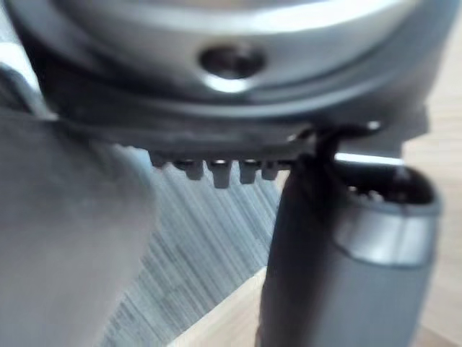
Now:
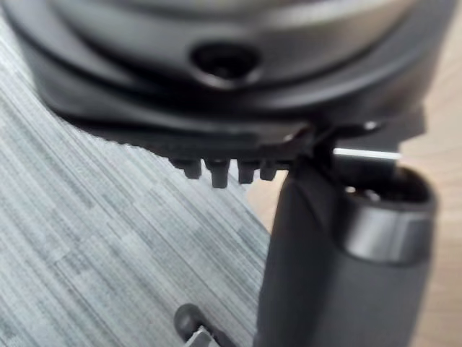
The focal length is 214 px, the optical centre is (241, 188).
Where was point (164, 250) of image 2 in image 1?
hidden
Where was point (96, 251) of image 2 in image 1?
hidden
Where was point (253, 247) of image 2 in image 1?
hidden
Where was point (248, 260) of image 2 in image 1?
hidden
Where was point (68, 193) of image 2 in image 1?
hidden
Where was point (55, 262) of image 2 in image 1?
hidden
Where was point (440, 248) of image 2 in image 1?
hidden
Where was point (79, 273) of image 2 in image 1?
hidden
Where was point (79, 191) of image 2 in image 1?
hidden
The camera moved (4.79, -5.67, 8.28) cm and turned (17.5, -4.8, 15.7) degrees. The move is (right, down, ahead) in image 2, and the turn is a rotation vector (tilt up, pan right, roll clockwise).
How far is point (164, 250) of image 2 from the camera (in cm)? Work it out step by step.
In image 1: hidden, so can't triangulate
Depth by eye: about 49.5 cm
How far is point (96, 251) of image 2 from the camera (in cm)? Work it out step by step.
In image 1: hidden, so can't triangulate
Depth by eye: about 46.6 cm
